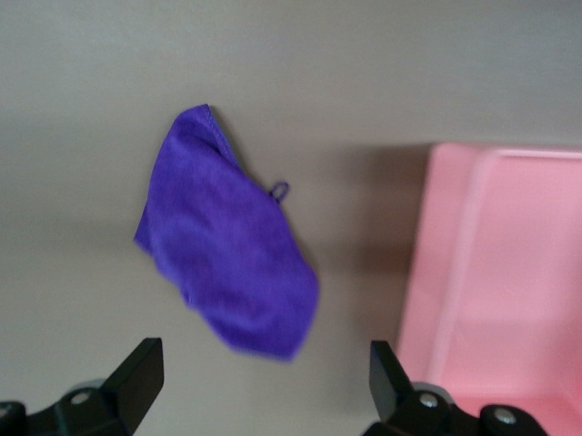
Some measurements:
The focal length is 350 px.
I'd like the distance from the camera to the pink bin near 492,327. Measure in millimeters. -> Seen from the camera, the pink bin near 492,327 lies at a depth of 389mm.
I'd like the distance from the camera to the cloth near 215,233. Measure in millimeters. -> Seen from the camera, the cloth near 215,233 lies at a depth of 328mm.
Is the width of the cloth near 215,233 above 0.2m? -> No
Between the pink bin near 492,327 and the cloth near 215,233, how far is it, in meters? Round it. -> A string stretched from the cloth near 215,233 to the pink bin near 492,327 would measure 0.32m.
